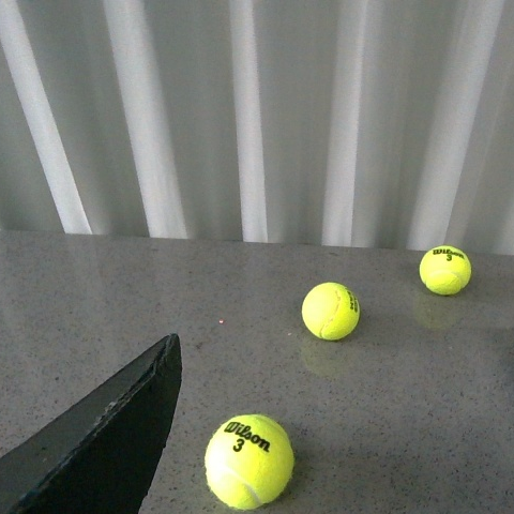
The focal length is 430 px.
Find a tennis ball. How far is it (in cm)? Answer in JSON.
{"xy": [247, 457], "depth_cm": 30.7}
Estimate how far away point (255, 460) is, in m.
0.307
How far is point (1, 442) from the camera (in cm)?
36.7
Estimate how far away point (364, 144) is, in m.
0.609
